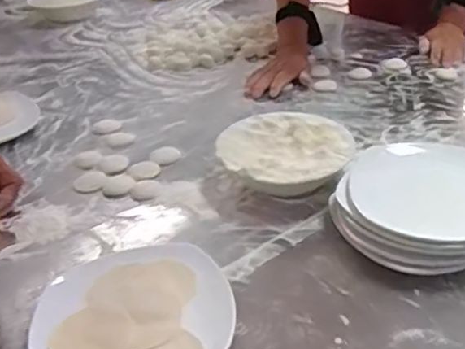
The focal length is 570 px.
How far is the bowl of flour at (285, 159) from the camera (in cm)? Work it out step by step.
Endpoints: (215, 149), (356, 149)
Actual size ≈ 18.5 cm
Size in pixels = 356 - 215 = 141 px
Distance from the camera = focal length × actual size / size in pixels = 570 × 18.5 / 141 = 74.8 cm
